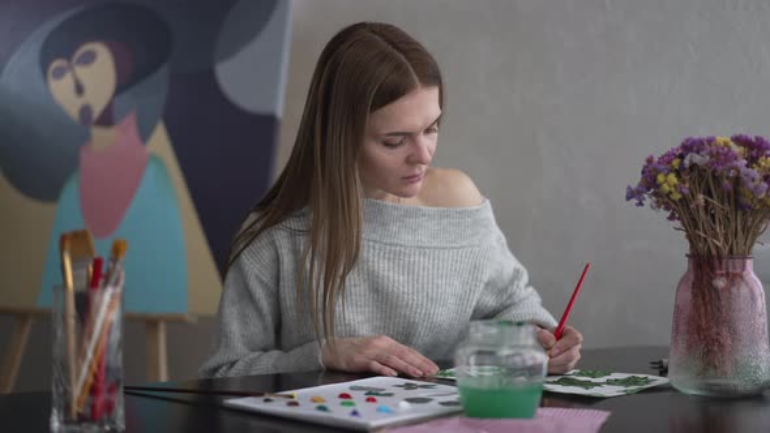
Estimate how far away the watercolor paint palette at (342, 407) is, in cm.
108.1
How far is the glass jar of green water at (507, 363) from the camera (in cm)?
96.9
